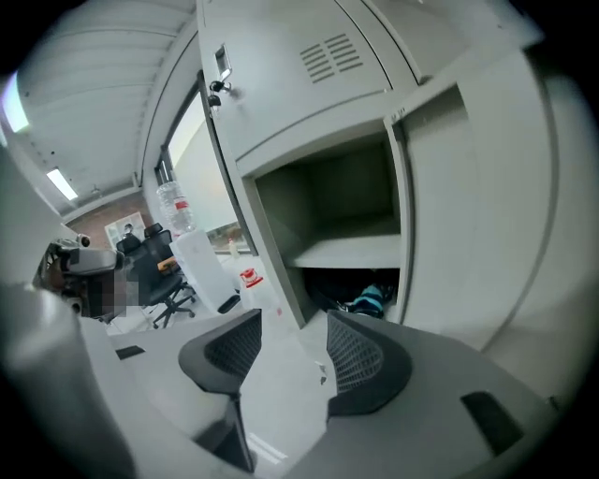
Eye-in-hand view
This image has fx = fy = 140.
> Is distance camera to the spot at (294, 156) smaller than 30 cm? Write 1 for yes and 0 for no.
1
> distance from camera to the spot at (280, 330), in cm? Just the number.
89.8
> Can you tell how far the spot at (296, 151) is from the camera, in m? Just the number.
0.183
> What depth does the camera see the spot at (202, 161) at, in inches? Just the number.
54.8
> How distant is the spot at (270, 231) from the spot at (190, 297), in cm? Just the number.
221.8
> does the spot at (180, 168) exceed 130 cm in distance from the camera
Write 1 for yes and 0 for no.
1
